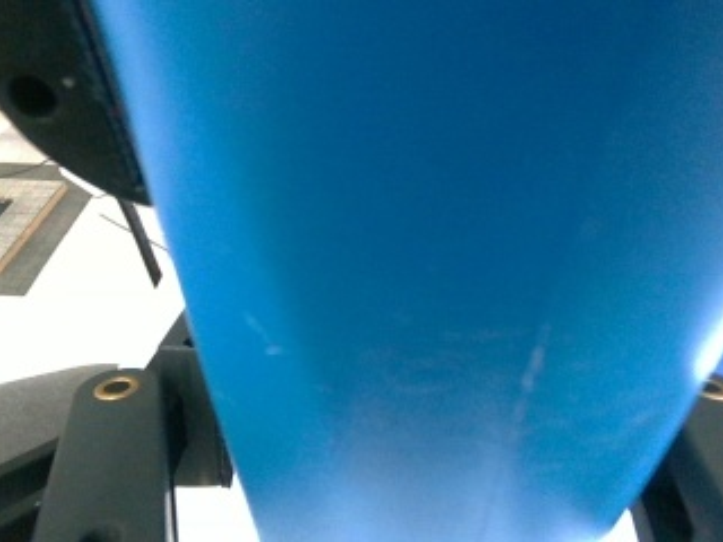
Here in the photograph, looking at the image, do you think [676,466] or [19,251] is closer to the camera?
[676,466]

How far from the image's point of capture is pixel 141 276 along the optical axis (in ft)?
4.278

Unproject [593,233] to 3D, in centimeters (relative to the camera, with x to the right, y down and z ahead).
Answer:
(1.8, -0.3, 3.8)

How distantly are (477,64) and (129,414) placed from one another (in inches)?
2.47

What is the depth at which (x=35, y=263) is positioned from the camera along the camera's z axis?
1320mm

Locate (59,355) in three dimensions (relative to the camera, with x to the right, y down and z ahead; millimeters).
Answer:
(-709, 199, 1109)

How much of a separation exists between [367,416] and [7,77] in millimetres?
60

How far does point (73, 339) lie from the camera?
114.4 cm

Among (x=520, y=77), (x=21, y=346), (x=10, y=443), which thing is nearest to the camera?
(x=520, y=77)

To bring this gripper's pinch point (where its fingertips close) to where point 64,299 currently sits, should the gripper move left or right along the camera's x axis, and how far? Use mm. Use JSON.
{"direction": "left", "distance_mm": 777}

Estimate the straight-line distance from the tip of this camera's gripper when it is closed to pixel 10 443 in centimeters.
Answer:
36.1

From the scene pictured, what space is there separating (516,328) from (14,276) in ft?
5.158

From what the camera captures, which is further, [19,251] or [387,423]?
[19,251]

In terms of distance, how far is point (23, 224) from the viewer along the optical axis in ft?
4.652

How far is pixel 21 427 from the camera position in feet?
1.142

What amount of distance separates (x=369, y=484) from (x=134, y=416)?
1.32 inches

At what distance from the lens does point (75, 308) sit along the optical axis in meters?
1.212

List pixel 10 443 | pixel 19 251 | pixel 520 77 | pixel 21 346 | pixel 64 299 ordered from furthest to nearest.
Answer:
pixel 19 251, pixel 64 299, pixel 21 346, pixel 10 443, pixel 520 77

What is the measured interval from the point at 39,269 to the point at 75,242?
4.99 inches

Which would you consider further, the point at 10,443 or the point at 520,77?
the point at 10,443

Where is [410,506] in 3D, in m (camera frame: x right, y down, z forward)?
(0.006, 0.031, 0.064)

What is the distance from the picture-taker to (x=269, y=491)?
68mm

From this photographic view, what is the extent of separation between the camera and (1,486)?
6.2cm

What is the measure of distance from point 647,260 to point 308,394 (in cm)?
3.3

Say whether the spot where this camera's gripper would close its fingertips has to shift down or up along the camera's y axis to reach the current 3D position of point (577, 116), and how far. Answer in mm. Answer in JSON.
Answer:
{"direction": "up", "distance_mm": 17}

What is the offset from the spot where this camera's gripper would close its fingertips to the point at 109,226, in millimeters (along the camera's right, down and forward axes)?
(-769, -141, 1335)

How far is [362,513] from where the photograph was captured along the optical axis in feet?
0.217
